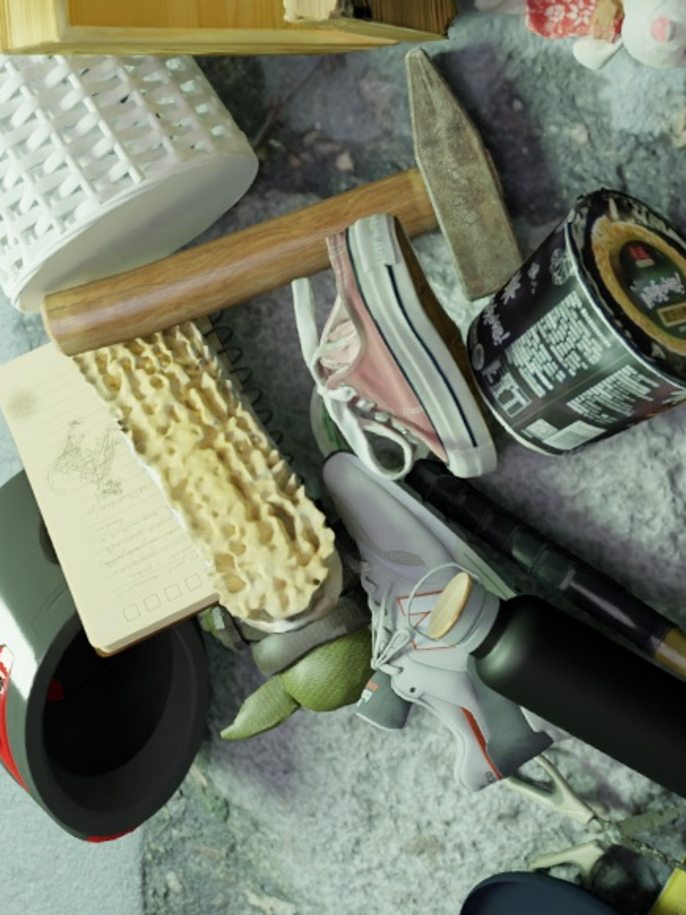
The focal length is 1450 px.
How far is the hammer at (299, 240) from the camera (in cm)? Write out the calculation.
Edge pixels: (61, 353), (451, 88)
True size across the line of sight ≈ 29.6 cm
Size in the image = √((451 - 61)² + (353 - 88)²) = 472 px
Distance from the camera = focal length · true size / size in the image = 1450 · 29.6 / 472 = 90.9 cm
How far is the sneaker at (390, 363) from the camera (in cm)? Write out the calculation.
Edge pixels: (351, 222), (467, 479)
True size across the line of sight ≈ 16.5 cm
Size in the image = √((467 - 351)² + (479 - 222)²) = 282 px
Distance from the camera = focal length · true size / size in the image = 1450 · 16.5 / 282 = 84.8 cm
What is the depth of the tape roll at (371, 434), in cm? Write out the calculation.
Edge pixels: (314, 388), (433, 458)
True size across the line of sight ≈ 9.3 cm
Size in the image = √((433 - 314)² + (458 - 388)²) = 138 px
Distance from the camera = focal length · true size / size in the image = 1450 · 9.3 / 138 = 97.7 cm
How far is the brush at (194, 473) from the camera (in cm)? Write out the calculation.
Edge pixels: (130, 340), (299, 619)
True size across the line of sight ≈ 20.9 cm
Size in the image = √((299 - 130)² + (619 - 340)²) = 326 px
Distance from the camera = focal length · true size / size in the image = 1450 · 20.9 / 326 = 93.0 cm
